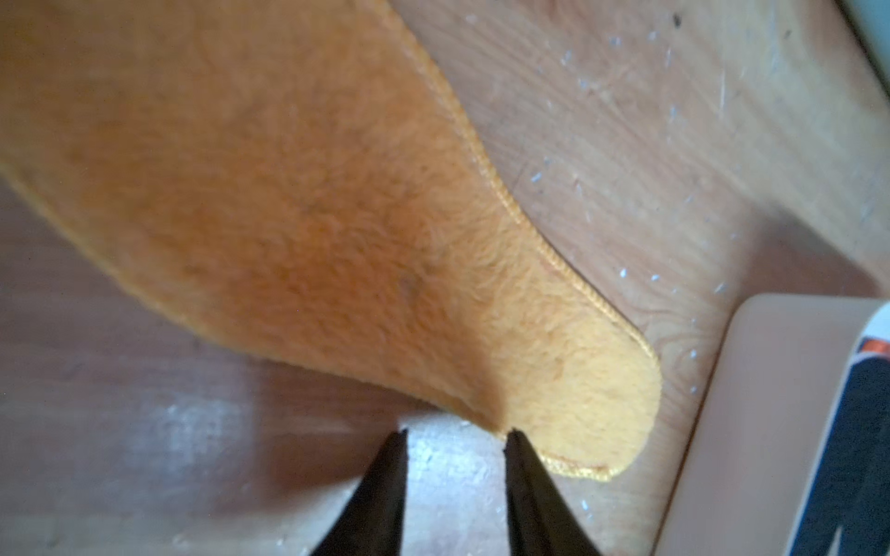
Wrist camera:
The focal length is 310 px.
Determine whether the gripper is lined up with the amber-yellow insole @ (344,209) to a tolerance of 3 centimeters.
Nope
At what distance from the camera does the amber-yellow insole @ (344,209) appear in centimetres? Roughly is fine.
8 centimeters
